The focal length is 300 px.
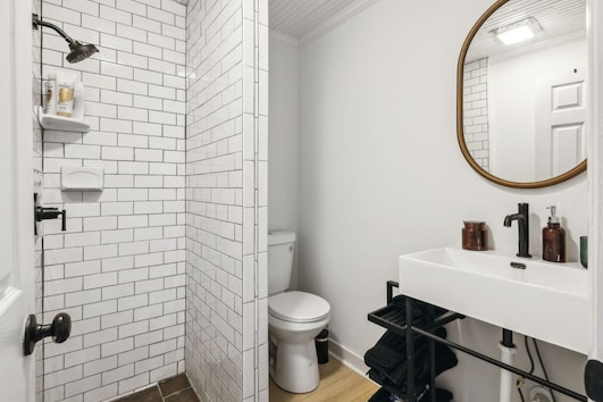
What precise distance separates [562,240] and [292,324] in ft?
4.52

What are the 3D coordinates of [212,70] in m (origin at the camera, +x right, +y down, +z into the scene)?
(-0.49, -0.73, 1.68)

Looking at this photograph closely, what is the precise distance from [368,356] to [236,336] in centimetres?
62

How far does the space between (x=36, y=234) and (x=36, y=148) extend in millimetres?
453

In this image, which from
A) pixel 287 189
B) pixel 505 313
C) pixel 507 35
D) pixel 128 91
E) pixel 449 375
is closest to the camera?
pixel 505 313

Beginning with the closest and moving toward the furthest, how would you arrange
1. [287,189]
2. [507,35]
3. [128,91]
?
[507,35] < [128,91] < [287,189]

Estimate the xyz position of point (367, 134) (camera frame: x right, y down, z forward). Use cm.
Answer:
(45, -45, 198)

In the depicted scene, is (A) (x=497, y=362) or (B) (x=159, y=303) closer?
(A) (x=497, y=362)

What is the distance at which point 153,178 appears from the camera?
6.64 ft

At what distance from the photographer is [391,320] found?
4.42 feet

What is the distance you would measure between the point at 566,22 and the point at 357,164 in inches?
49.3

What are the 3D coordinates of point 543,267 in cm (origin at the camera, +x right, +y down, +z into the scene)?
(95, 26, 115)

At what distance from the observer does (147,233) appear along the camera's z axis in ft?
6.58

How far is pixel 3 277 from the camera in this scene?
0.54m

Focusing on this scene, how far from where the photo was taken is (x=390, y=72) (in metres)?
1.81

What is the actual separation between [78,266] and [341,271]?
1619mm

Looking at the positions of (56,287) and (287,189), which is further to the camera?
(287,189)

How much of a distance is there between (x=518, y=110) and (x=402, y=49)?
76 cm

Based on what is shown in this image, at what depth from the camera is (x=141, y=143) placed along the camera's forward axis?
1971 millimetres

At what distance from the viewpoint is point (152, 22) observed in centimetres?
197

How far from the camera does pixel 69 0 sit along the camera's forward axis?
174cm

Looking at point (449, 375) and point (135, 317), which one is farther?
point (135, 317)

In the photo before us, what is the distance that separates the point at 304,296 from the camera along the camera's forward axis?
2126mm
